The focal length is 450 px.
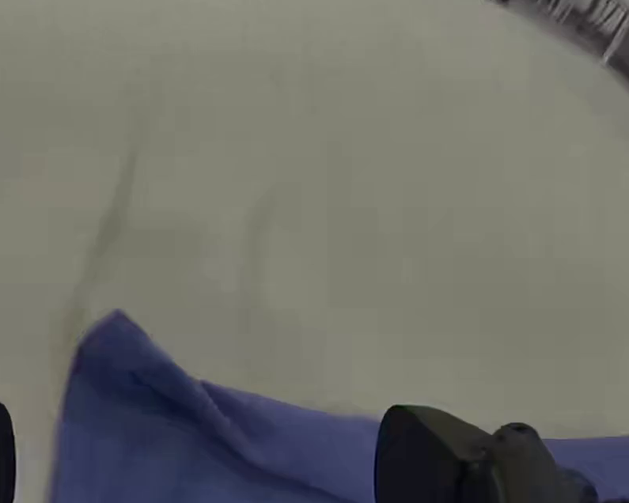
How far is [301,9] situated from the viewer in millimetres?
483

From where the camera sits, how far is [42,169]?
0.713ft

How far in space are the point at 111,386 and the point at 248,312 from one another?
2.96 inches

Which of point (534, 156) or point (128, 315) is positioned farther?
point (534, 156)

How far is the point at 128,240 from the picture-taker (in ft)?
0.705

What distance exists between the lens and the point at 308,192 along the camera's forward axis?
287mm

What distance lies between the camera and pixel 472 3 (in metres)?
0.871

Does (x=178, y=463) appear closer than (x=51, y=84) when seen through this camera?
Yes

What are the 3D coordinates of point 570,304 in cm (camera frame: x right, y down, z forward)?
(20.5, 4.4, 32.7)

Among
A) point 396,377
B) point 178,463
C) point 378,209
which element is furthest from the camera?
point 378,209

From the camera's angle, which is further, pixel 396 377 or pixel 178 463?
pixel 396 377

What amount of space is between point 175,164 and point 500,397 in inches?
9.39

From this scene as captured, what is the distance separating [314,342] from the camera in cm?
22.3

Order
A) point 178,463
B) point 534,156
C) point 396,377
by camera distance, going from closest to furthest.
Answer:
point 178,463 → point 396,377 → point 534,156

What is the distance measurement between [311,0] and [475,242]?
0.380 meters

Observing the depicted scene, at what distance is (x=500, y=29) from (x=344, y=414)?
0.863 m

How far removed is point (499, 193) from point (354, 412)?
0.255m

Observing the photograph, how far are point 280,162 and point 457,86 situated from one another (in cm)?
30.9

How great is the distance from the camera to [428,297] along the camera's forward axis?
272mm

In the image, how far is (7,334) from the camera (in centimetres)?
16.2

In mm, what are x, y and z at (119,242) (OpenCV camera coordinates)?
(-98, -4, 212)

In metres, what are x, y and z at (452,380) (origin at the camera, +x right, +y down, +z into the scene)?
(0.079, 0.071, 0.241)

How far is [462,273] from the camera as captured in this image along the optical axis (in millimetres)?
297
